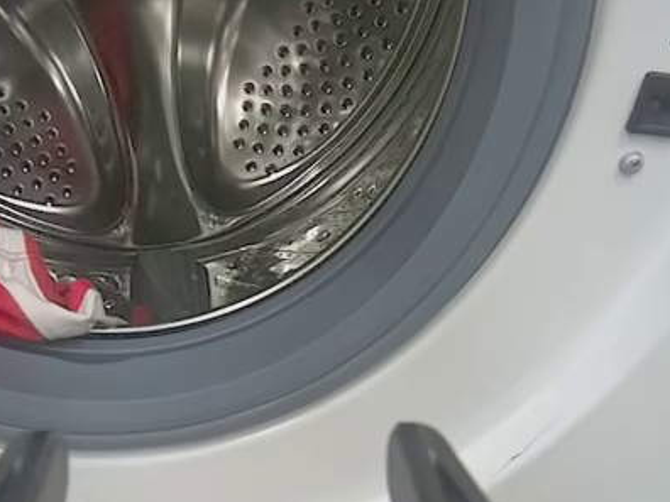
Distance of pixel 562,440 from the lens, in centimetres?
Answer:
35.8
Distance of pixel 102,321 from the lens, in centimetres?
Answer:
37.8
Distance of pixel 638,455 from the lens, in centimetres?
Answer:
37.2
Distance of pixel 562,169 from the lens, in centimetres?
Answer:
31.3
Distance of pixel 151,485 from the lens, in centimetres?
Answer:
35.5
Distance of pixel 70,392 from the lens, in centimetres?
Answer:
33.4
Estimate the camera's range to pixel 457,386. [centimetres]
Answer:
35.4
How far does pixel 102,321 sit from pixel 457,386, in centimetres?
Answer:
16.3
